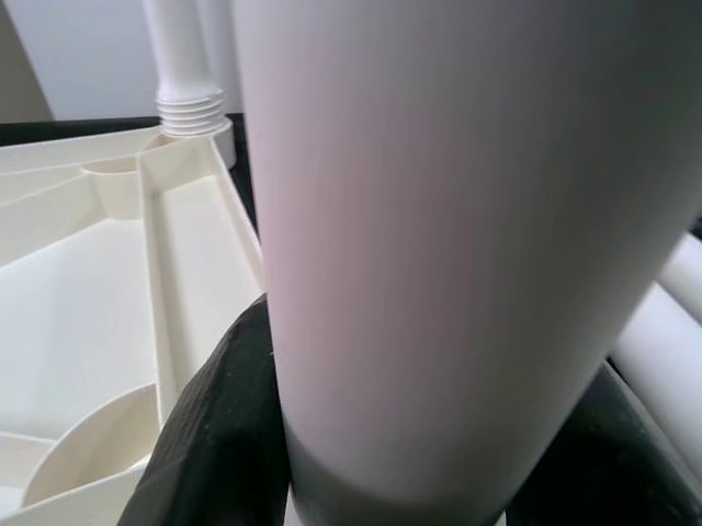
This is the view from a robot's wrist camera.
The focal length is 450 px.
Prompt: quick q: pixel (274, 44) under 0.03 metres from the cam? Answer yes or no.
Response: no

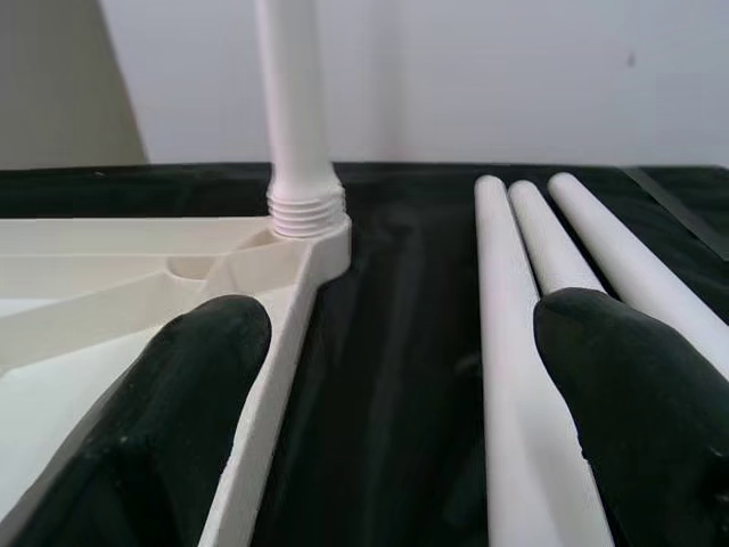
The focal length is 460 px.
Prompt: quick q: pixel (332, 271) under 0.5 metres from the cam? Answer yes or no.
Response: yes

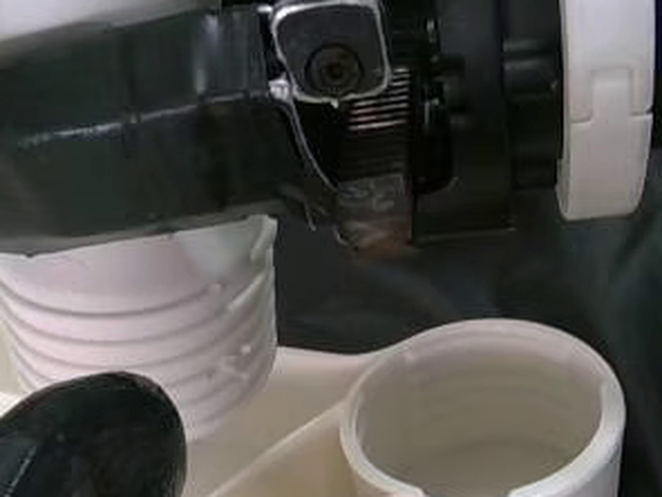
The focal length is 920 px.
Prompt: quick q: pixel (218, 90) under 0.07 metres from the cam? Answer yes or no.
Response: no

